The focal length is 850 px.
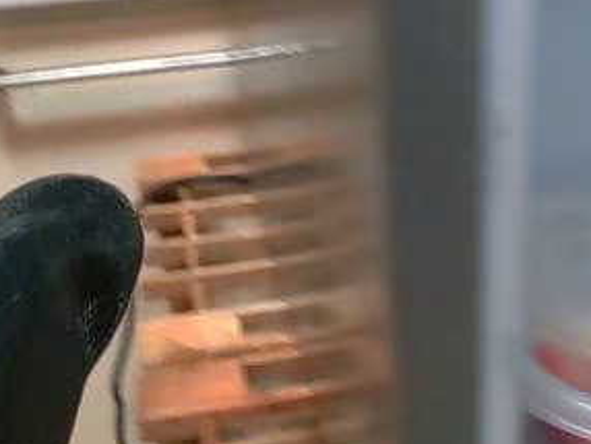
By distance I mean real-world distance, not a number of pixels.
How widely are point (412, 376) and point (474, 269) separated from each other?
3.2 centimetres

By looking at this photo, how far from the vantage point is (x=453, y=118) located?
0.172 meters

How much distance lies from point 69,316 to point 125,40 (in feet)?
1.761

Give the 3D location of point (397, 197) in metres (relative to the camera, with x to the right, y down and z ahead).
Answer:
(0.022, -0.006, 0.180)

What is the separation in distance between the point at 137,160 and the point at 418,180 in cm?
48.6

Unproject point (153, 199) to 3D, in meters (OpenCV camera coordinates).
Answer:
(-0.102, -0.017, 0.610)

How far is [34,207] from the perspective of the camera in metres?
0.086

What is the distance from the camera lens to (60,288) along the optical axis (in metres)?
0.081

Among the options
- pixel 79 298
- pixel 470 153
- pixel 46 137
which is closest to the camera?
pixel 79 298

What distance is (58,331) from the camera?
81mm

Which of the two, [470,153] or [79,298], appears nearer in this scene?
[79,298]

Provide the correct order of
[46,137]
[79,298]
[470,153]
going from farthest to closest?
[46,137], [470,153], [79,298]

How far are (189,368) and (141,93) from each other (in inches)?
10.23

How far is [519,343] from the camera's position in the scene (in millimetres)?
211

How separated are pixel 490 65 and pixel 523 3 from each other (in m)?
0.014

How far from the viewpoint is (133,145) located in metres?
0.633

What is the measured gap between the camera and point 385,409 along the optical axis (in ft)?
0.721

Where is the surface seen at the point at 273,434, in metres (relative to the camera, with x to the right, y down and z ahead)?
(-0.010, 0.097, 0.393)

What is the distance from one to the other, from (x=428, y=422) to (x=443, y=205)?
63 millimetres

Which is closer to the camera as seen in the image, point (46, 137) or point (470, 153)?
point (470, 153)

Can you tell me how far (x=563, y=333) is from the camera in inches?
11.11

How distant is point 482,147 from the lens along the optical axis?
17.7 cm

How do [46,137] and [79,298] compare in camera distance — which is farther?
[46,137]
